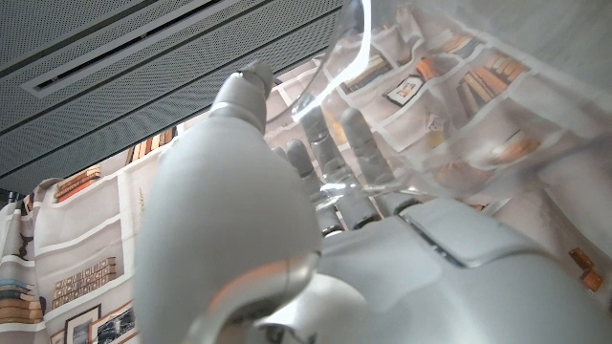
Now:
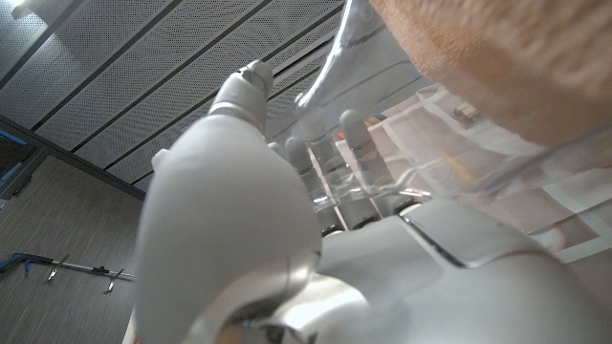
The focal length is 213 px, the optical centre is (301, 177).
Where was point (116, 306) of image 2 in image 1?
out of view
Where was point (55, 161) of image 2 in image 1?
out of view
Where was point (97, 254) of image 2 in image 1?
out of view
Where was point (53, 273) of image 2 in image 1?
out of view
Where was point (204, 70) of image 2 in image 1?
[48, 0]
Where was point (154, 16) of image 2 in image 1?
out of view
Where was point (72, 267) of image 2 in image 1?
out of view
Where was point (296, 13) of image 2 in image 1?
out of view
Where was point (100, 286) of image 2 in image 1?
out of view
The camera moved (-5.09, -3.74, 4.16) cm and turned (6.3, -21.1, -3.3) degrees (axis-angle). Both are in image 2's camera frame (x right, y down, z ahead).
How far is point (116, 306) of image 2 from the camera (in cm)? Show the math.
Same point in image 1: out of view, so can't triangulate
Depth by eye ≈ 135.1 cm
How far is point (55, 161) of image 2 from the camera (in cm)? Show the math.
Same point in image 1: out of view, so can't triangulate
Depth by eye ≈ 137.4 cm
